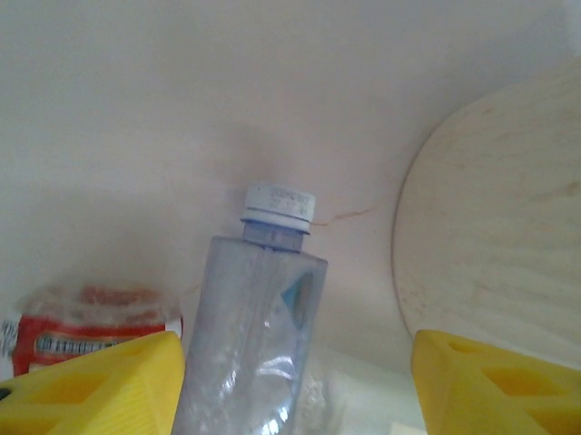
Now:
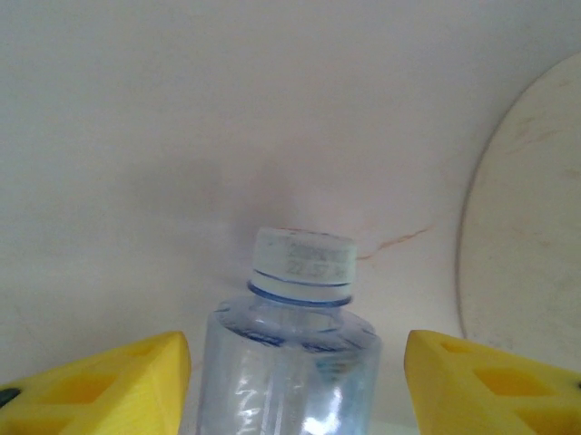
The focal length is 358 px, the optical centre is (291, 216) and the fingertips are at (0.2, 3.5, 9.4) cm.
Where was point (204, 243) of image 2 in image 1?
[210, 197]
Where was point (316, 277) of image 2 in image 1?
[287, 210]
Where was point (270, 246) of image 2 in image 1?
[258, 190]
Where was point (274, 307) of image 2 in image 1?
[258, 230]
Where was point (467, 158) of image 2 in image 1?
[403, 161]
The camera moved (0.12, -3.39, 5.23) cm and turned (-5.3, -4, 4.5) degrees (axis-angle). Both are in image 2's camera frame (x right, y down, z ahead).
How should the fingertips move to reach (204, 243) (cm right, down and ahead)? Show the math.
Same point in image 1: (210, 197)
Lens distortion: small
With the camera's turn undone = (210, 197) rotated by (5.3, 4, -4.5) degrees = (233, 169)
Disparity in y = 169 - 243 = -74 px
Pixels from centre = 169 - 216 = -47 px
Depth = (focal length · move down - pixels from centre · move ahead) / disparity = (358 · (-3.39) - (-47) · 5.23) / (-74) = (-1213.62 - (-245.81)) / (-74) = -967.81 / (-74) = 13.1 cm
Right of the camera = (x - centre x) · depth / focal length = (204 - 291) · 13.1 / 358 = -3.2 cm
Down from the camera = (y - centre y) · depth / focal length = (243 - 216) · 13.1 / 358 = 1.0 cm
Offset = (right, down, depth) - fingertips = (-3.2, 1.0, 13.1) - (0.2, 3.5, 9.4) = (-3.4, -2.5, 3.7) cm
Between the fingers? no
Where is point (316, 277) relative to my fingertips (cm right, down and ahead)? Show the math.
Same point in image 1: (287, 210)
Lens distortion: small
With the camera's turn undone = (287, 210) rotated by (5.3, 4, -4.5) degrees = (310, 176)
Disparity in y = 176 - 277 = -101 px
Pixels from centre = 176 - 216 = -40 px
Depth = (focal length · move down - pixels from centre · move ahead) / disparity = (358 · (-3.39) - (-40) · 5.23) / (-101) = (-1213.62 - (-209.2)) / (-101) = -1004.42 / (-101) = 9.9 cm
Right of the camera = (x - centre x) · depth / focal length = (316 - 291) · 9.9 / 358 = 0.7 cm
Down from the camera = (y - centre y) · depth / focal length = (277 - 216) · 9.9 / 358 = 1.7 cm
Offset = (right, down, depth) - fingertips = (0.7, 1.7, 9.9) - (0.2, 3.5, 9.4) = (0.5, -1.8, 0.5) cm
Between the fingers? maybe
